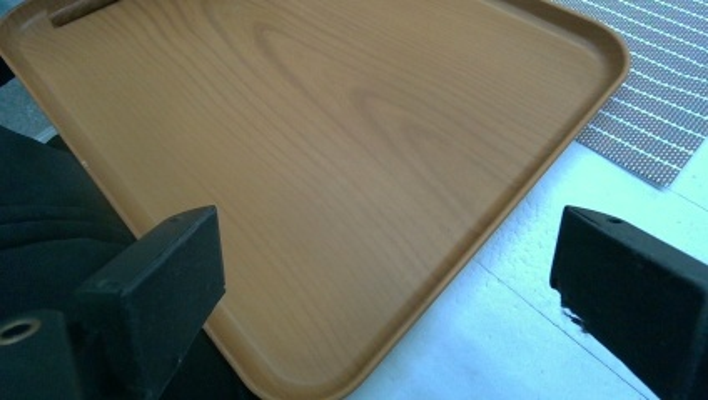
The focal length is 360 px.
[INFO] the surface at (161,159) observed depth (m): 0.215
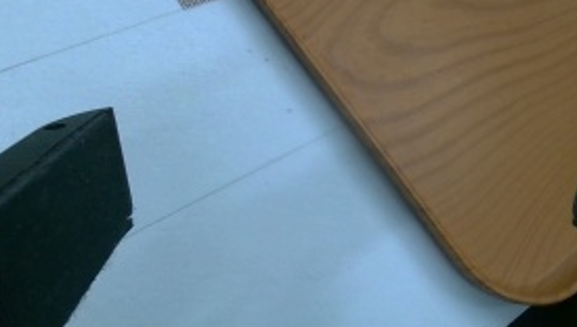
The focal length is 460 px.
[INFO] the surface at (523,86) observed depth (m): 0.223
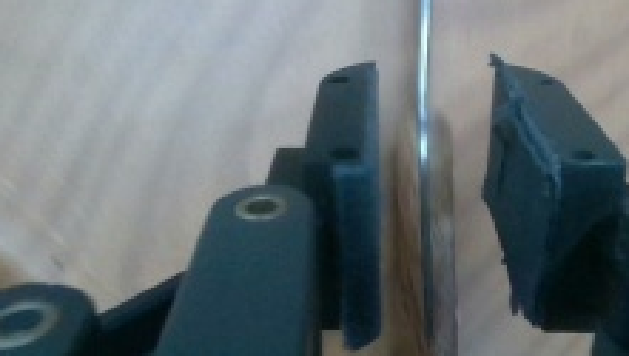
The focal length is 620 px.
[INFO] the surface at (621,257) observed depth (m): 0.076
